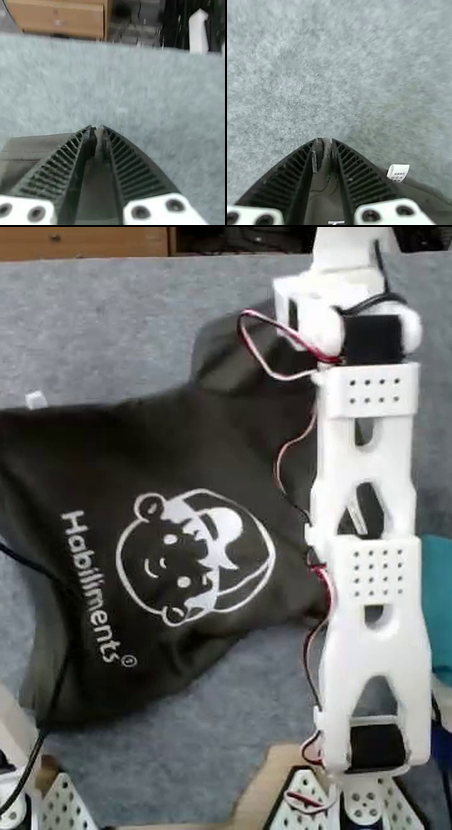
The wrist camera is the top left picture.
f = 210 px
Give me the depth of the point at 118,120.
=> Depth: 301 mm.
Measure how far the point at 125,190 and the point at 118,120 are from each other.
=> ~214 mm
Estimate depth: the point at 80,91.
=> 318 mm from the camera.
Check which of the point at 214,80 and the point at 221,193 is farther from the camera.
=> The point at 214,80.
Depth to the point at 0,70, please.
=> About 332 mm from the camera.
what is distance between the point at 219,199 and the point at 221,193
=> roughly 8 mm
